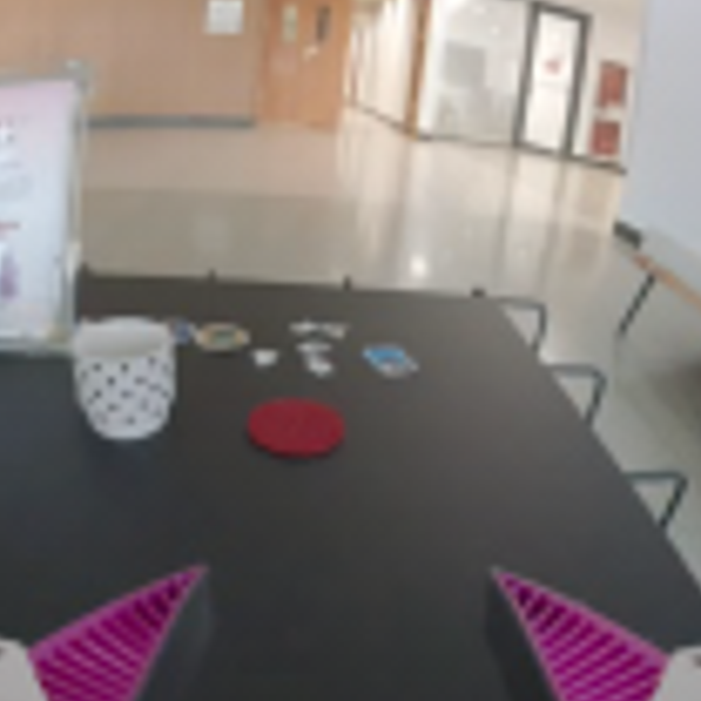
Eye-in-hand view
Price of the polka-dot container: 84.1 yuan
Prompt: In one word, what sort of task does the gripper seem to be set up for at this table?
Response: Tidying

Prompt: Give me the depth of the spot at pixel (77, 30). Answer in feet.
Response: 20.0 feet.

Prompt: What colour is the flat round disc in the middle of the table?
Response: The flat round disc is red.

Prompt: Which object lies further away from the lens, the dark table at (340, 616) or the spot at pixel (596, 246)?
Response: The spot at pixel (596, 246).

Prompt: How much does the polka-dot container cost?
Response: 84.1 yuan

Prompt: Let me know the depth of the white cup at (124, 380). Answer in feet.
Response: 1.5 feet.

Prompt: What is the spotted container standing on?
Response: The spotted container is standing on the dark table.

